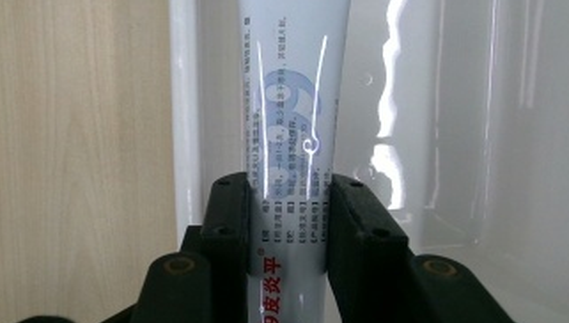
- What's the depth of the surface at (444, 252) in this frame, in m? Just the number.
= 0.256
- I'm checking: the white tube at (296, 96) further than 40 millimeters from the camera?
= yes
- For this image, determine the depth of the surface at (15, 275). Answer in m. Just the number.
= 0.227
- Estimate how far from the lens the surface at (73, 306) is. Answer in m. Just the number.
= 0.232
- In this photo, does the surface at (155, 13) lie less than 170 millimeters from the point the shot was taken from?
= no
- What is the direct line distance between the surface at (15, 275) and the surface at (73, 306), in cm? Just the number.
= 4.2
